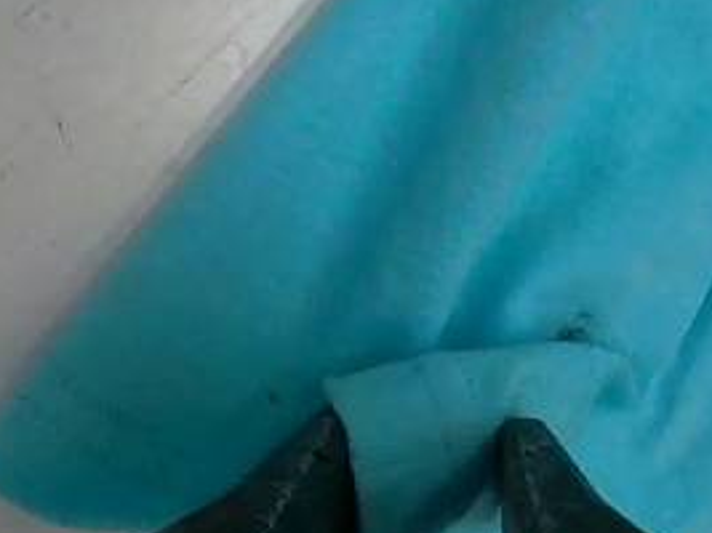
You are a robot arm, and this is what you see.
closer one (the point at (585, 521), the point at (132, 515)) = point at (585, 521)
depth at the point at (118, 195) (centimetres) = 15.0
camera range to the point at (68, 187) (centimetres) = 14.7
